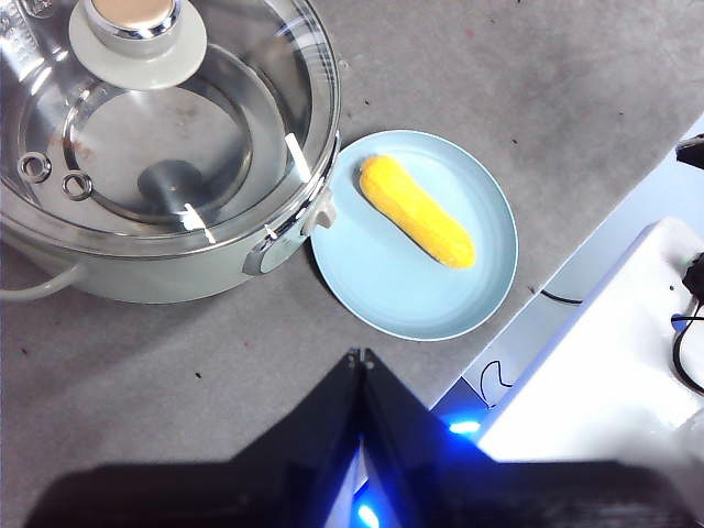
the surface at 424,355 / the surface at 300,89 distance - 24.4 cm
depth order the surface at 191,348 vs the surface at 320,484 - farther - the surface at 191,348
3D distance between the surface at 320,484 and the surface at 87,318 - 37.0 cm
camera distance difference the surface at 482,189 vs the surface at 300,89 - 12.1 cm
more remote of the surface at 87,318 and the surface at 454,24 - the surface at 454,24
